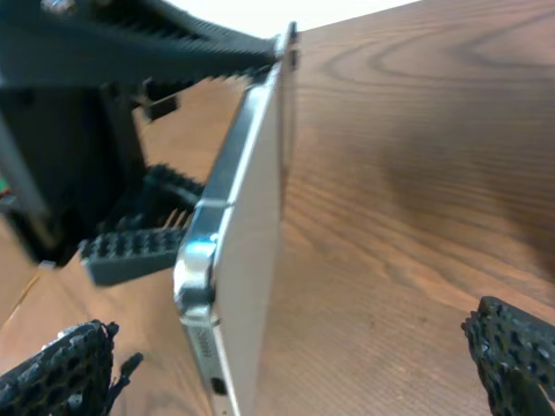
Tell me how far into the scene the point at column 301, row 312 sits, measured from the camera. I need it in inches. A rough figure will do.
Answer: 13 in
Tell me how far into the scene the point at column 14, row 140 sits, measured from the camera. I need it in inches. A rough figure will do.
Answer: 4 in
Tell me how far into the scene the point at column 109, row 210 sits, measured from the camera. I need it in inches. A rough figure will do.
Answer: 7 in
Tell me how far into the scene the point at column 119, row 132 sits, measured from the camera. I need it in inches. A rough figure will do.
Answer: 7 in
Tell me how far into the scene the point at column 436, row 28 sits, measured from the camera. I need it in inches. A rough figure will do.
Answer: 16 in
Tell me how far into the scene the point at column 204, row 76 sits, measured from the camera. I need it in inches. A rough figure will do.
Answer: 4 in
